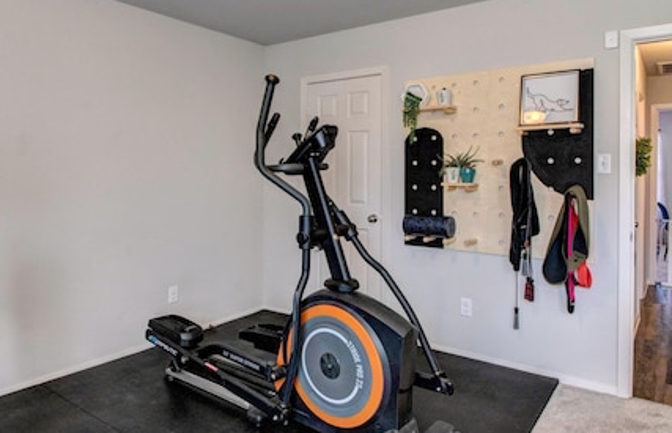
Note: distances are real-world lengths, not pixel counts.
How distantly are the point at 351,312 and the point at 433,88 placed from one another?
75.2 inches

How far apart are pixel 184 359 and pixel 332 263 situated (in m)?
1.20

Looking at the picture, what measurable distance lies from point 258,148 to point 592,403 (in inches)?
91.3

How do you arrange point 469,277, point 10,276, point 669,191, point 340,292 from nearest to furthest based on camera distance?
point 340,292 → point 10,276 → point 469,277 → point 669,191

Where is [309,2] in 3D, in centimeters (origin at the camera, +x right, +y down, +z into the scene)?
(-18, -145, 330)

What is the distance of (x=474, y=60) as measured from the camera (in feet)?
11.0

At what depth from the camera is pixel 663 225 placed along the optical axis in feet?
24.8

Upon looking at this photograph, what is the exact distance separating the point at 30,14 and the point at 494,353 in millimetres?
3593

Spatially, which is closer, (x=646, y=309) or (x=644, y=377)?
(x=644, y=377)

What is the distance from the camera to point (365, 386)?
228cm

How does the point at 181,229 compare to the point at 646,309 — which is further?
the point at 646,309

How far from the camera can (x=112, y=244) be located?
3.48 meters

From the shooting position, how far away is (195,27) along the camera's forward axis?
3880 millimetres

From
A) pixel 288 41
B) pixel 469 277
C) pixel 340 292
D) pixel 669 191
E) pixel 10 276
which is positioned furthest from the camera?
pixel 669 191

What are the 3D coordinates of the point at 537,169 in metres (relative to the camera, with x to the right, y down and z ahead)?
(1.26, -0.30, 3.10)

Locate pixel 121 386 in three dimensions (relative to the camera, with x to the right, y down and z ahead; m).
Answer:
(-1.27, 1.00, 3.11)

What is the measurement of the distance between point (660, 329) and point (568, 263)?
2.03m

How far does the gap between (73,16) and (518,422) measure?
138 inches

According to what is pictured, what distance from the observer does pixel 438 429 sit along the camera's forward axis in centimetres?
243

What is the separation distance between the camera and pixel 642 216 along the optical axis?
15.7ft

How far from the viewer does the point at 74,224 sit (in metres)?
3.25

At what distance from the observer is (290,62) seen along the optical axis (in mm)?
4359

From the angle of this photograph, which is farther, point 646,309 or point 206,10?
point 646,309
